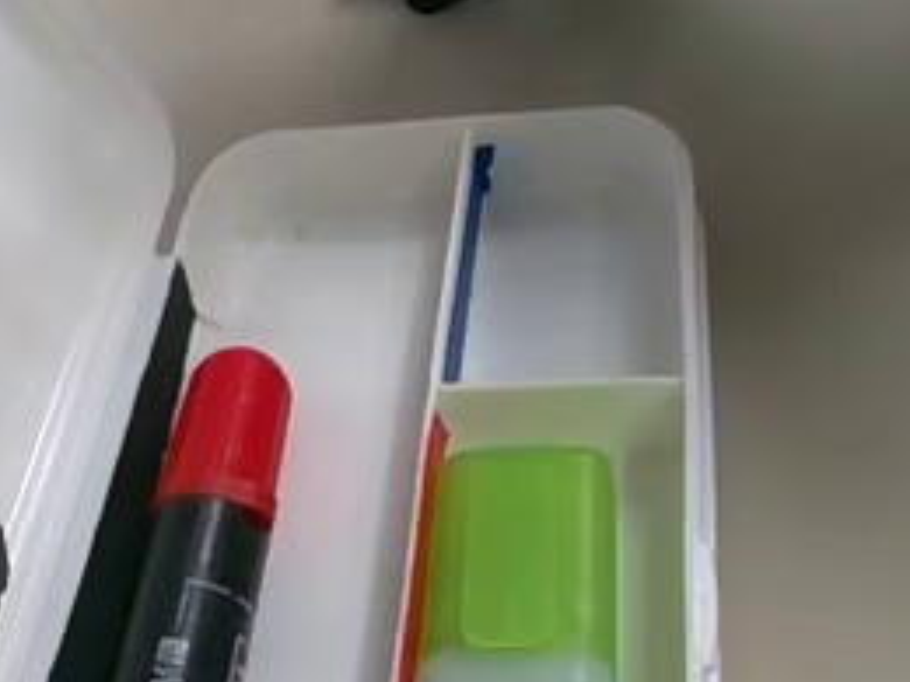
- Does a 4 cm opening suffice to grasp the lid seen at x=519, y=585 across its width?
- yes
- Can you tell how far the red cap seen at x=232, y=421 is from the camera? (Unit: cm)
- 18.3 cm
